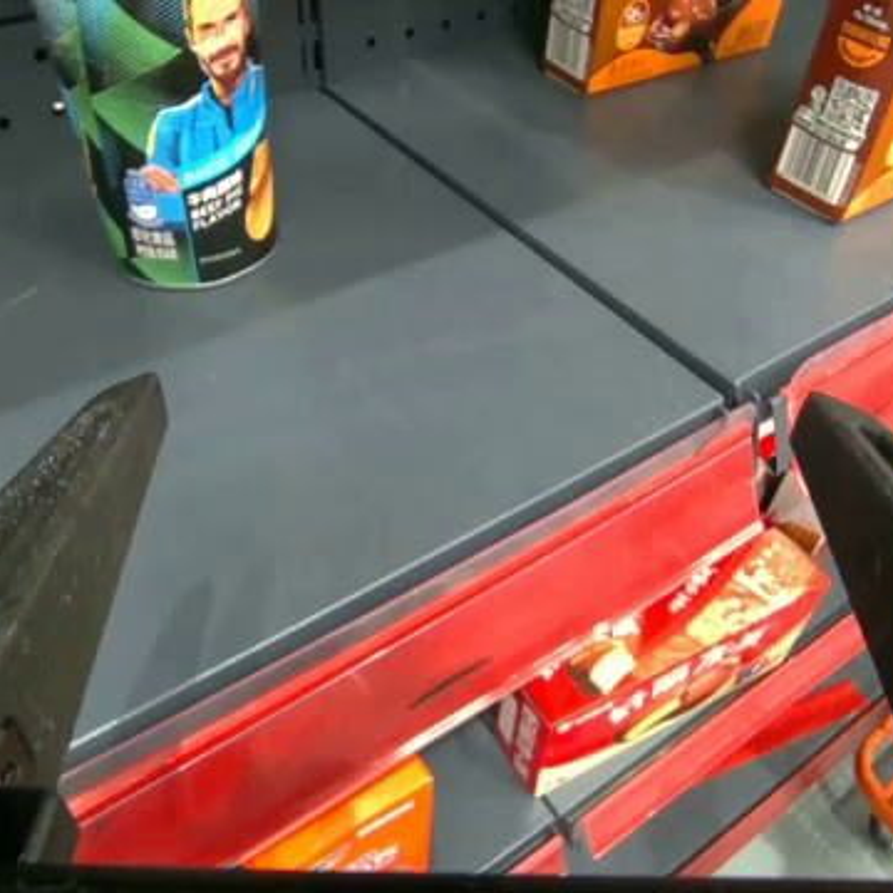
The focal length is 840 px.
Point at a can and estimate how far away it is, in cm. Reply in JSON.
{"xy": [169, 95], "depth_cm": 25.3}
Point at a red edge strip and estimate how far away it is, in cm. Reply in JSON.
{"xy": [703, 747], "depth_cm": 63.1}
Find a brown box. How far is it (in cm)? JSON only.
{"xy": [621, 40], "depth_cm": 40.6}
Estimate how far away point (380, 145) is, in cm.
38.3
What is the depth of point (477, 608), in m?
0.226
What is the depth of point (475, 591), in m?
0.223
